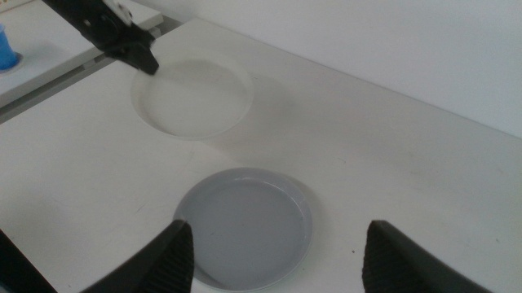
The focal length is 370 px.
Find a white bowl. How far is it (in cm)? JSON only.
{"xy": [196, 97], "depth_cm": 59.8}
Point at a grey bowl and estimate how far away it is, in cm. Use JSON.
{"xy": [244, 207], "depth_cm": 51.6}
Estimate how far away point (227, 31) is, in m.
0.84
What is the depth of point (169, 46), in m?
0.81
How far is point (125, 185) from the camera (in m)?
0.56
